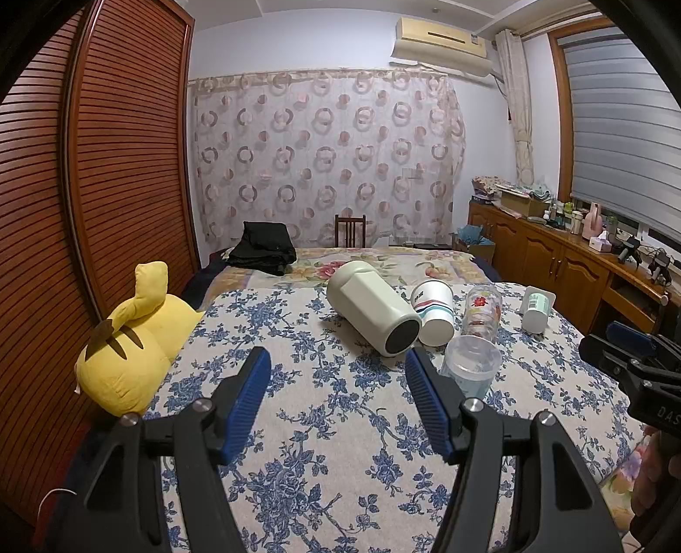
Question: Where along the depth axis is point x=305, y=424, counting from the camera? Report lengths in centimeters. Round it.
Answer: 24

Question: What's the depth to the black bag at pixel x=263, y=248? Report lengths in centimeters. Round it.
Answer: 127

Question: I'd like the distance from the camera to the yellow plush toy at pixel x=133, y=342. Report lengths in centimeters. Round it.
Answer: 47

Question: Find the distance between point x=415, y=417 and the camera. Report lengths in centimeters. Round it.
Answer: 24

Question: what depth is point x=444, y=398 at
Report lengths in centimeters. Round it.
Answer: 8

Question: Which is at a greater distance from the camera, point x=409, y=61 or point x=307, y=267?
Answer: point x=409, y=61

